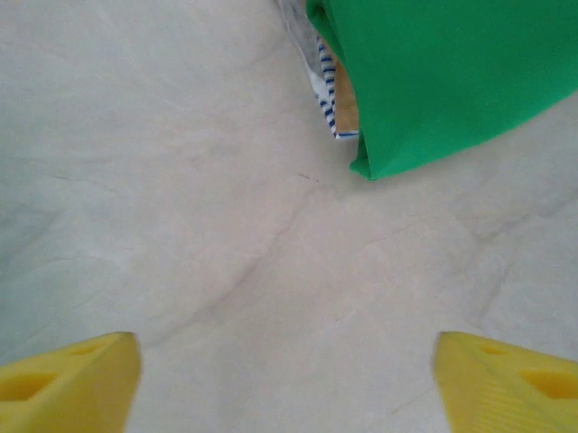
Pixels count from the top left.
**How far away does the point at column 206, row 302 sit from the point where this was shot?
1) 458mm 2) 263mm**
2)

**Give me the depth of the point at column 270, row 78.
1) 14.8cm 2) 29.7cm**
2)

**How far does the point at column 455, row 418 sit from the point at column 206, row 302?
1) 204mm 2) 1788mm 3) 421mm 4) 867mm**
1)

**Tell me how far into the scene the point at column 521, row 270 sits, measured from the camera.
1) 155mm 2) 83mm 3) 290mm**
3)

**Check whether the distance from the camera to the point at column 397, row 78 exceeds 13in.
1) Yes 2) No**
2)

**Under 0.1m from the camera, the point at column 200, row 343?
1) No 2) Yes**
1)

